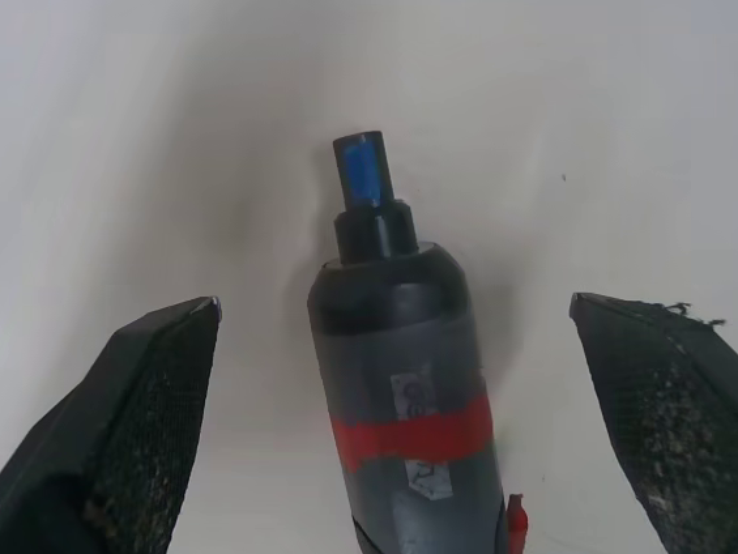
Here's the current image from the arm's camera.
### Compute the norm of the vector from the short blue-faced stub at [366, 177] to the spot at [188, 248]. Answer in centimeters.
Close to 4.5 cm.

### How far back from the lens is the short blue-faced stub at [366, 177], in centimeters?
Close to 10.2 cm.

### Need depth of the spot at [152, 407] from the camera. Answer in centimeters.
Its depth is about 6.9 cm.

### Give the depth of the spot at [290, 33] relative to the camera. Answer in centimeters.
11.0 cm.

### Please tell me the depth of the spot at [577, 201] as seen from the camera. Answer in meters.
It's 0.122 m away.

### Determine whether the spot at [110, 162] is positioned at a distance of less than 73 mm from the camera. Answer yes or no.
No

